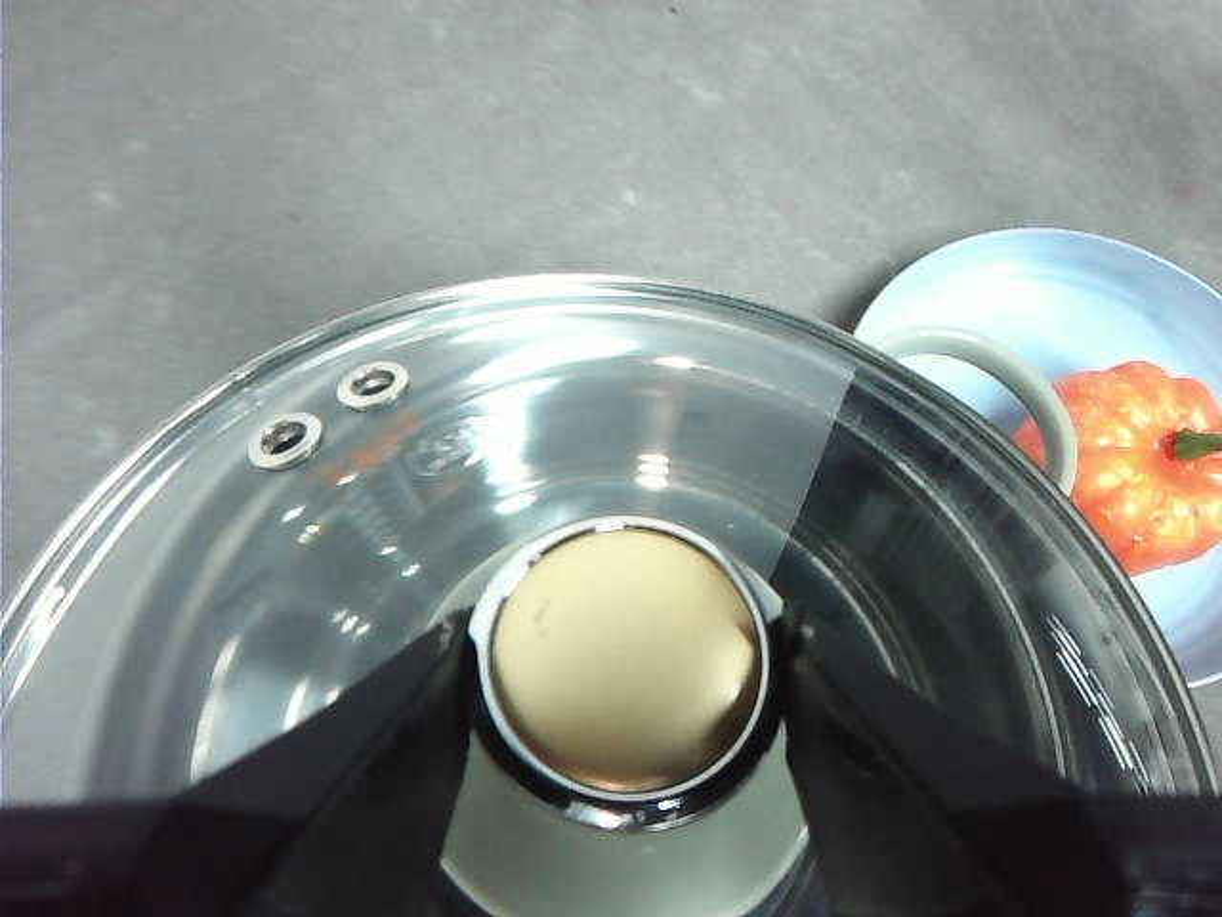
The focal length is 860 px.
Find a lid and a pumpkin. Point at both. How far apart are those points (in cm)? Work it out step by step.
Lid: at (382, 516), depth ≈ 21.5 cm
Pumpkin: at (1140, 459), depth ≈ 32.2 cm
Offset across the image ≈ 25.1 cm
Depth offset = 32.2 − 21.5 = 10.7 cm
Distance = √(offset across the image² + depth offset²) = √(25.1² + 10.7²) = 27.3 cm
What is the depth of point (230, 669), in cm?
19.9
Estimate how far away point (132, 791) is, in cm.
18.4
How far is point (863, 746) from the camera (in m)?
0.098
